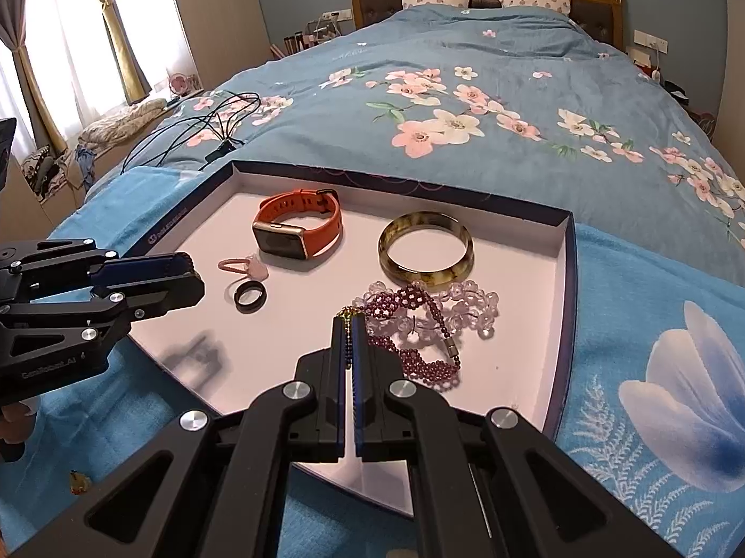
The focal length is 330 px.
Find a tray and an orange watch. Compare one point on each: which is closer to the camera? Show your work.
Tray: at (223, 354), depth ~ 18.0 cm
Orange watch: at (276, 239), depth ~ 22.1 cm
Compare the depths: 18.0 < 22.1
Answer: tray
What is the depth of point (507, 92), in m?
0.635
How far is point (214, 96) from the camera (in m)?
1.005
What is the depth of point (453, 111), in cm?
49.4
